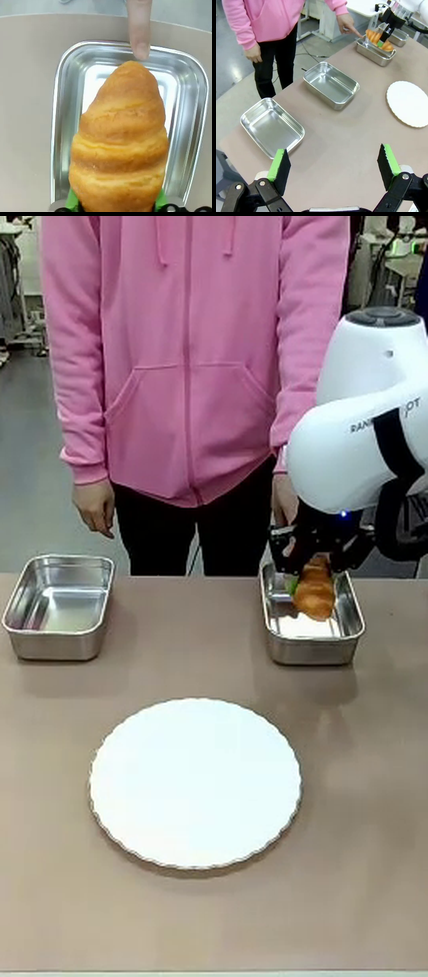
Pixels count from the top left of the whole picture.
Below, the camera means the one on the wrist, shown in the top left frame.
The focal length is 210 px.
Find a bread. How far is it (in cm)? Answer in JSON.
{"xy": [120, 153], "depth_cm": 10.3}
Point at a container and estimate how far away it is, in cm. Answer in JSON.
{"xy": [59, 130], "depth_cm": 18.2}
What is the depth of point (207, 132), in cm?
22.2
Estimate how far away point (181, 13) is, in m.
0.982
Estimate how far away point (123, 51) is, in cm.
16.8
